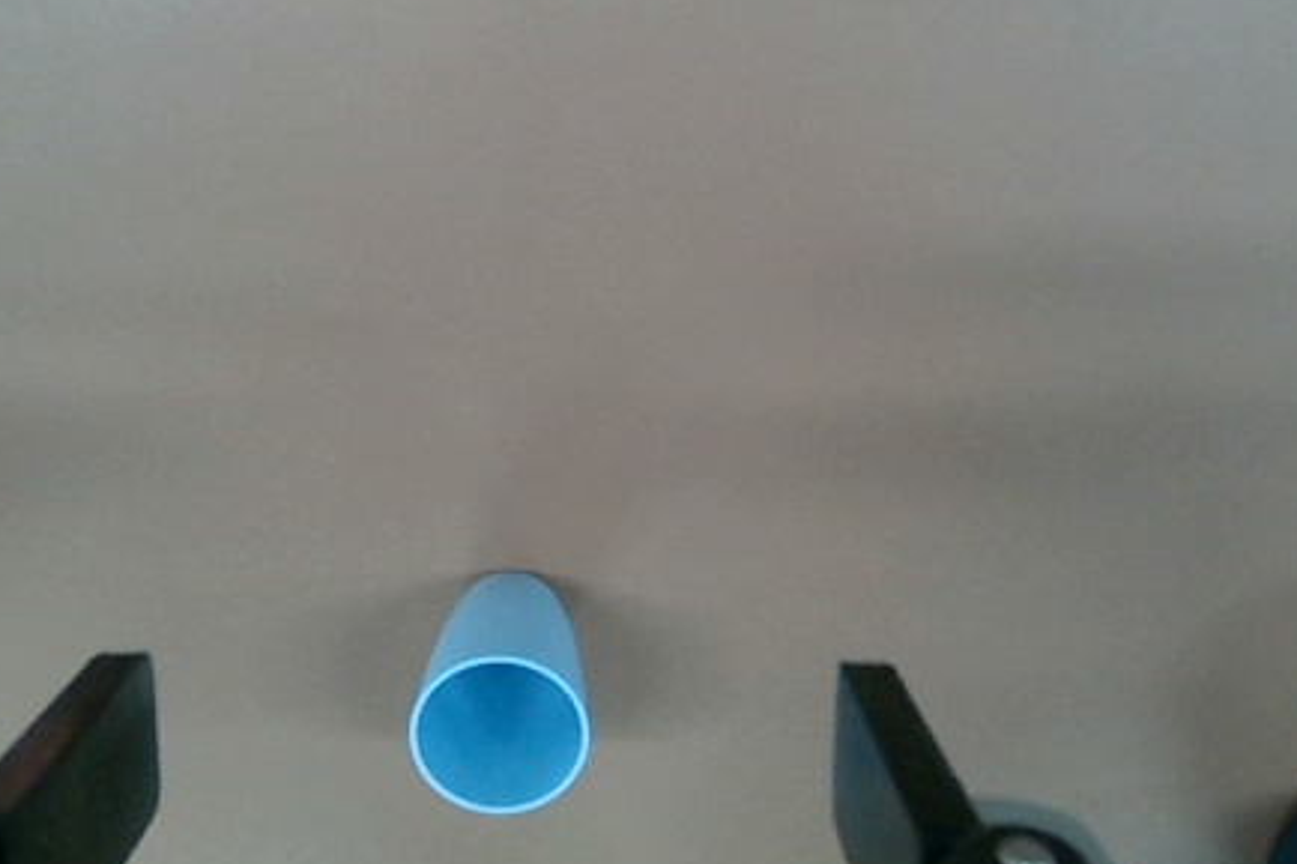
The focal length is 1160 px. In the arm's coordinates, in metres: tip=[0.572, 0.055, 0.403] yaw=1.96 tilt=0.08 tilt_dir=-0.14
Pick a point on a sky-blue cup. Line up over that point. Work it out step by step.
Sky-blue cup: at (497, 724)
Where the gripper would land: (585, 233)
Error right in the image: about -0.045 m
Error up in the image: about -0.234 m
Image right, in the arm's axes = (cos(yaw), sin(yaw)) = (cos(1.96), sin(1.96)) = (-0.379, 0.925)
Image up, in the arm's axes = (-sin(yaw), cos(yaw)) = (-0.925, -0.379)
Move = error right * image right + error up * image up = -0.045 * (-0.379, 0.925) + (-0.234) * (-0.925, -0.379) = (0.234, 0.047) m
New position = tip + move = (0.572, 0.055) + (0.234, 0.047) = (0.806, 0.102) m
Distance to move = sqrt(0.234^2 + 0.047^2) = 0.239 m
Lined up before the move (within 0.02 m)? 0.239 >= 0.02, so no
